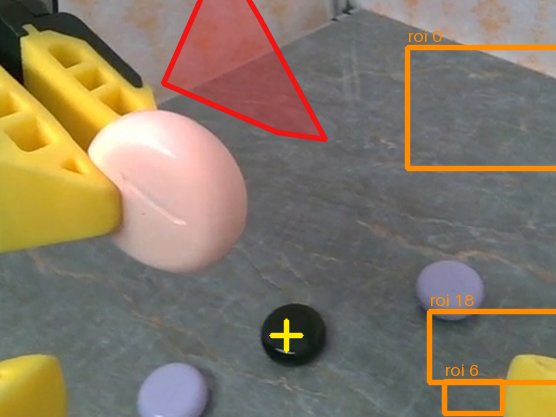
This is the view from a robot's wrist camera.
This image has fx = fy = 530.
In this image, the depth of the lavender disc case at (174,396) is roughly 36.5 cm.
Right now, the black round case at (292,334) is 30.1 cm from the gripper tips.
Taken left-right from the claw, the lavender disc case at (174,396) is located 7.6 cm left.
